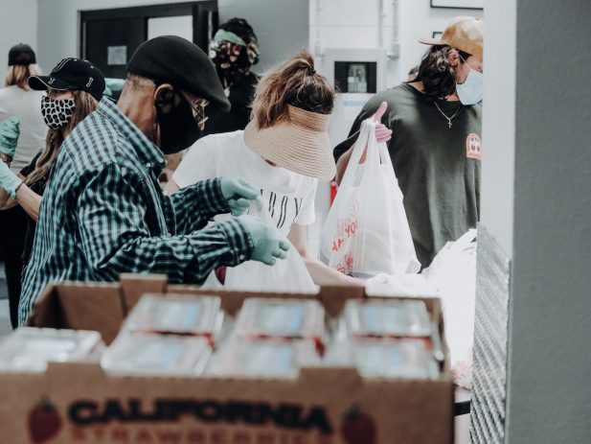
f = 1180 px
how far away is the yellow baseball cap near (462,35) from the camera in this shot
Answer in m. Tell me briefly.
Roughly 3.41 m.

